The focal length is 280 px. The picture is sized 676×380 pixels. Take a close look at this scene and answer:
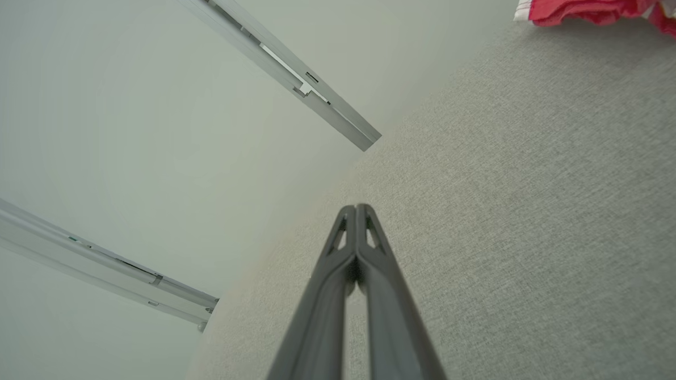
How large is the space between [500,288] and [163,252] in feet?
4.10

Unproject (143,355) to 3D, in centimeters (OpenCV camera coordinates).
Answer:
(-73.7, 63.0, 105.6)

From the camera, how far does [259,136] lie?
80.7 centimetres

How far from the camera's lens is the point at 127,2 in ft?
2.04

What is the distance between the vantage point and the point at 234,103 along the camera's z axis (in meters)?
0.75

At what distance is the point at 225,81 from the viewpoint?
721mm

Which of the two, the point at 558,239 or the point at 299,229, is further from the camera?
the point at 299,229

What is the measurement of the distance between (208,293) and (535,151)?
1.40 metres

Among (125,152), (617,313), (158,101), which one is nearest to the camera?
(617,313)

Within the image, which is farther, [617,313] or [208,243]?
[208,243]

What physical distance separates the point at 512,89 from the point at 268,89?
1.985 feet

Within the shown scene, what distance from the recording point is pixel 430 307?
200mm

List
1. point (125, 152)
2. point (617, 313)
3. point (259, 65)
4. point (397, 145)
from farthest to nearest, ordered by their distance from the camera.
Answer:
point (125, 152) > point (259, 65) > point (397, 145) > point (617, 313)

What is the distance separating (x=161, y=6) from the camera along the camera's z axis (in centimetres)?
62.7

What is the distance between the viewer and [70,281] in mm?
1040

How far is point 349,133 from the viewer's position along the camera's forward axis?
78.9cm

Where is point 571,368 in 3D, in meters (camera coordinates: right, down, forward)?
(0.113, 0.087, 0.126)

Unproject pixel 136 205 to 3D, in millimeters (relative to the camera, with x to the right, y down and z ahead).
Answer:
(-695, 53, 980)

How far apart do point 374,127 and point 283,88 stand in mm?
261

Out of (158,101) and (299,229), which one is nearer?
(299,229)

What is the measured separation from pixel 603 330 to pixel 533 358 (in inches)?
1.40

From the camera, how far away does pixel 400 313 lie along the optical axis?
62 millimetres

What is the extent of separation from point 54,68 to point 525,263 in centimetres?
107.1
